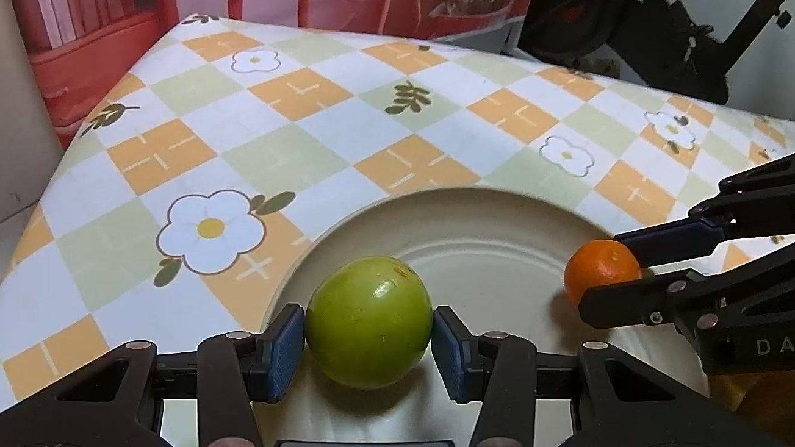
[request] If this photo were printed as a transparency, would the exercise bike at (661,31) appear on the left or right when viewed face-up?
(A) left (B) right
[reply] B
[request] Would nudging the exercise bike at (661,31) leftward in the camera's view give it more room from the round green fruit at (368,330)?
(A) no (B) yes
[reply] A
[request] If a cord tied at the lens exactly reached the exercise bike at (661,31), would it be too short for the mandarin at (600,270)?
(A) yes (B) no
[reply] B
